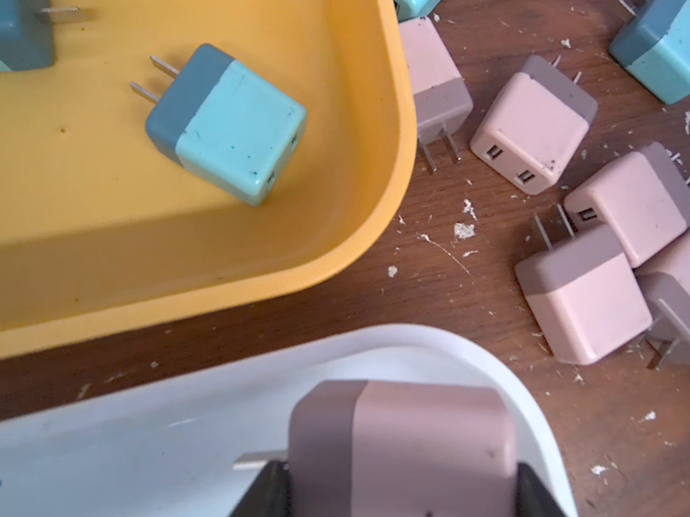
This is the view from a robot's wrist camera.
Scanning sideways across the image, starting from which edge, right or left, would the teal-blue plug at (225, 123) turn up sooner?
=> Left.
Which direction, right or left, do you sweep the teal-blue plug to get it farther from the gripper, as the camera sees it?
=> Left.
